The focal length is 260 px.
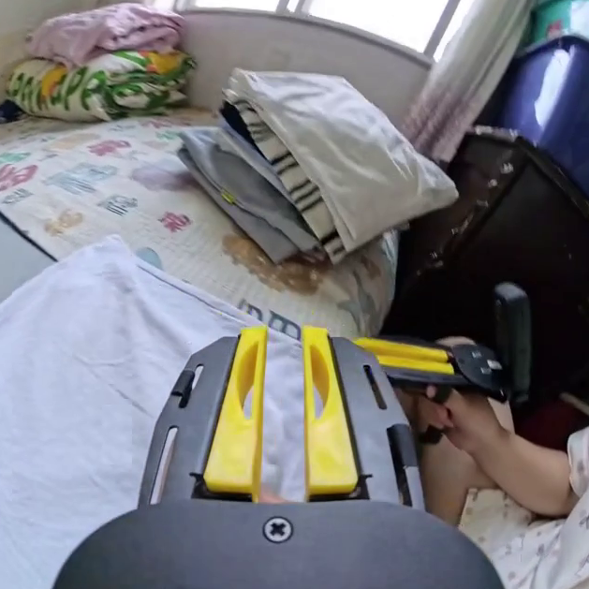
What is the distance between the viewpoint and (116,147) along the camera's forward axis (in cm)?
76.6

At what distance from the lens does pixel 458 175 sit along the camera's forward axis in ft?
2.915

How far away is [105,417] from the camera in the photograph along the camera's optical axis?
0.701 ft

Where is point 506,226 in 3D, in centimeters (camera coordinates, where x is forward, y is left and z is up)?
(61.2, -60.4, 21.2)

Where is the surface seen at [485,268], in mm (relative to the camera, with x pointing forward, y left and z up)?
(688, -578, 94)

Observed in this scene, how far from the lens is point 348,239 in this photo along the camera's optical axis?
1.740 feet

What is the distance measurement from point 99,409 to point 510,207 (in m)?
0.976

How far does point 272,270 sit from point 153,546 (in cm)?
49.0

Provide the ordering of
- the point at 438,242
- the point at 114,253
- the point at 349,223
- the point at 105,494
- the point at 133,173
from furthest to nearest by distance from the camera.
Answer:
the point at 438,242, the point at 133,173, the point at 349,223, the point at 114,253, the point at 105,494

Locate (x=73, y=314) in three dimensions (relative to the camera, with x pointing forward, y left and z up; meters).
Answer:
(0.279, 0.294, -0.018)

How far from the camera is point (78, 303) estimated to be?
29.2 centimetres

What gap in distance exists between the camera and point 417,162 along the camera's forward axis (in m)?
0.537

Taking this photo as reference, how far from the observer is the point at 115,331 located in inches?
11.30

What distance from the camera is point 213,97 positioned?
1.454m

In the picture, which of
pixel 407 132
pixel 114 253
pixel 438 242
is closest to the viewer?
pixel 114 253

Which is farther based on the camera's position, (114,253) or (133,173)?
(133,173)

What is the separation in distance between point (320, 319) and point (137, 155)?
2.678 feet

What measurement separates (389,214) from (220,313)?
1.303 ft

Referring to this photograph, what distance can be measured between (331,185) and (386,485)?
51.4 centimetres

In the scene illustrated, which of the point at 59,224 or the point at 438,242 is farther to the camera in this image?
the point at 438,242

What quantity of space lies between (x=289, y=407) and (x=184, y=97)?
1.939 meters

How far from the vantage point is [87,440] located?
0.624 feet

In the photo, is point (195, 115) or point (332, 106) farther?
point (195, 115)
